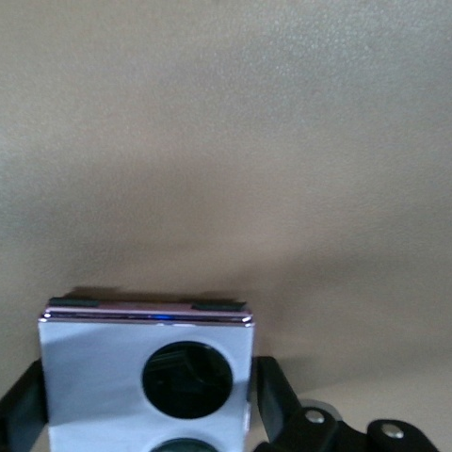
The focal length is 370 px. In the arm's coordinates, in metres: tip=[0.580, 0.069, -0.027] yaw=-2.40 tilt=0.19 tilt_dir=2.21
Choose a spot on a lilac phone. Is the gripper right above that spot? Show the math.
Lilac phone: pixel (103, 378)
Going straight down, the gripper lands at: (157, 368)
Offset right in the picture ≈ -0.015 m
Offset up in the picture ≈ 0.021 m, ignoring height (the point only appears below the landing spot because of the viewpoint)
Picture right, in the arm's axes = (cos(yaw), sin(yaw)) = (cos(-2.40), sin(-2.40)) = (-0.737, -0.675)
Picture up, in the arm's axes = (-sin(yaw), cos(yaw)) = (0.675, -0.737)
Move = offset right · picture right + offset up · picture up = -0.015 · (-0.737, -0.675) + 0.021 · (0.675, -0.737) = (0.025, -0.005) m
Goal = tip + move = (0.580, 0.069) + (0.025, -0.005) = (0.605, 0.064) m
Length of the move = √(0.025² + (-0.005)²) = 0.025 m
Lined up (within 0.02 m)? 0.025 ≥ 0.02, so no
